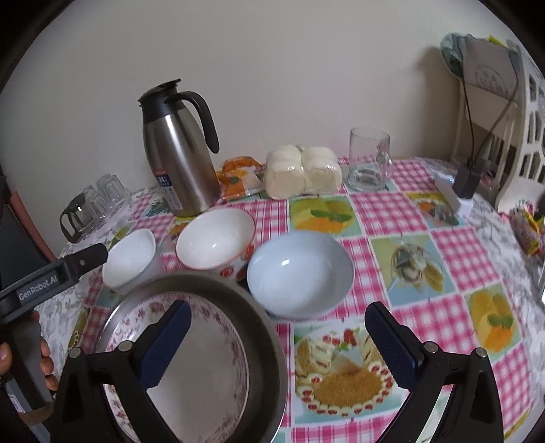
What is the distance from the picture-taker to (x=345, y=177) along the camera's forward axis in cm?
42.8

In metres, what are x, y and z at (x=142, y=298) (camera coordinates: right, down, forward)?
(-0.161, 0.070, 0.208)

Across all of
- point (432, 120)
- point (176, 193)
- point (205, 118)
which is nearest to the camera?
point (205, 118)

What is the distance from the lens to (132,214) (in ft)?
1.510

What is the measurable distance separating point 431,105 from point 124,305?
2.646 feet

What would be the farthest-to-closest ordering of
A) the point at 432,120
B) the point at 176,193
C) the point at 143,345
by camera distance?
the point at 432,120 > the point at 176,193 > the point at 143,345

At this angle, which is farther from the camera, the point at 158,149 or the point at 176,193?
the point at 176,193

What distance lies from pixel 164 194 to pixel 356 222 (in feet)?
1.216

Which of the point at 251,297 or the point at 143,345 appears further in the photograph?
the point at 251,297

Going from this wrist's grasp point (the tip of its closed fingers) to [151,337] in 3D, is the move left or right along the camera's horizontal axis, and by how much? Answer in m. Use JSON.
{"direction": "left", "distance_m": 0.053}

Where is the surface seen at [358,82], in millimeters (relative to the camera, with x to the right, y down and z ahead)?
(203, -389, 378)

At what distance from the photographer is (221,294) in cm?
20.2

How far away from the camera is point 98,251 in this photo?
128 mm

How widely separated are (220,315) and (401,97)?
2.060 ft

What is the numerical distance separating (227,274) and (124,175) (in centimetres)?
59.6

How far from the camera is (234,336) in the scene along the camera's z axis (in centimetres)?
16.8

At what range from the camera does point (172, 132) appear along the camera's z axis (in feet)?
0.989

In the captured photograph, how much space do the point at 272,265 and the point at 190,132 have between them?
11.15 inches

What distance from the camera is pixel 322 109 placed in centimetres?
43.7

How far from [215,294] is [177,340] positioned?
12.1 cm

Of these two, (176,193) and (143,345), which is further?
(176,193)

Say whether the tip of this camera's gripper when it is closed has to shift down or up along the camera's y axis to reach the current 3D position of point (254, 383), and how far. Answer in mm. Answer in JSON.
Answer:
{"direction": "down", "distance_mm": 79}

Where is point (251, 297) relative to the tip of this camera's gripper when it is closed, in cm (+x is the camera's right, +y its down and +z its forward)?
(-2.4, 1.7, 6.2)

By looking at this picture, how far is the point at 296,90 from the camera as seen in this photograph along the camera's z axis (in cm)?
40.7

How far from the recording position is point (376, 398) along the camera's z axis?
149 mm

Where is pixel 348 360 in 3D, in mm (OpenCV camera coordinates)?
(77, 127, 186)

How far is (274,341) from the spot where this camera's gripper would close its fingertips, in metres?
0.055
